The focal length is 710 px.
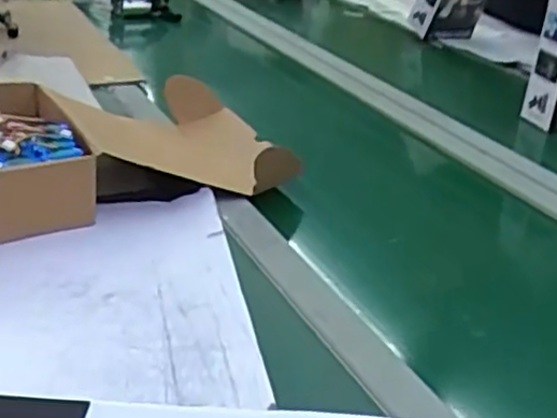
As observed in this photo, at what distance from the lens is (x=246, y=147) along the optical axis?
32.39 inches

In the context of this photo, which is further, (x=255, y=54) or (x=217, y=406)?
(x=255, y=54)

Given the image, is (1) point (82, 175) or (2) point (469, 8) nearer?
(1) point (82, 175)

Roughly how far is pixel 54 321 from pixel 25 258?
0.096 meters

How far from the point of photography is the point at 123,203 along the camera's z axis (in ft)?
2.243

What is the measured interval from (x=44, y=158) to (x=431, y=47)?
101.8 cm

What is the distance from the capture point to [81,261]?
594 mm

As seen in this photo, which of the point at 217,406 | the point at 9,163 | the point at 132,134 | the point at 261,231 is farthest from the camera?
the point at 132,134

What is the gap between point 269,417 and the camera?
441 millimetres

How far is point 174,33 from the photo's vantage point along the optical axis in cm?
148.1

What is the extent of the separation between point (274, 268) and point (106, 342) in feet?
0.552

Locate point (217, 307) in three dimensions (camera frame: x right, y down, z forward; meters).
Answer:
(-0.047, 0.077, 0.559)

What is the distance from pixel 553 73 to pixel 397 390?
65.2 centimetres

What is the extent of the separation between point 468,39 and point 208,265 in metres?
1.090

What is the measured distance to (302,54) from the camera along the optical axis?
4.332 ft

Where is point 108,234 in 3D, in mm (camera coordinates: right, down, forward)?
(-151, 23, 645)

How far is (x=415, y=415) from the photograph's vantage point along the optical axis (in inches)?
18.17

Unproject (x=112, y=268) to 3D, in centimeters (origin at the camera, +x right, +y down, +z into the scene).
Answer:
(-13.4, 4.8, 58.9)

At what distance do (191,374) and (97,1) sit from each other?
1.214 metres

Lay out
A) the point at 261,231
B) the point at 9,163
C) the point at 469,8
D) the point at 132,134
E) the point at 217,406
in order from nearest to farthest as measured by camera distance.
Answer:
the point at 217,406, the point at 9,163, the point at 261,231, the point at 132,134, the point at 469,8

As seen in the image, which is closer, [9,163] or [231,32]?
[9,163]

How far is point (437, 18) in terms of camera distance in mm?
1408

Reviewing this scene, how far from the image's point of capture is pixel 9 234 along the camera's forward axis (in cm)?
61.4
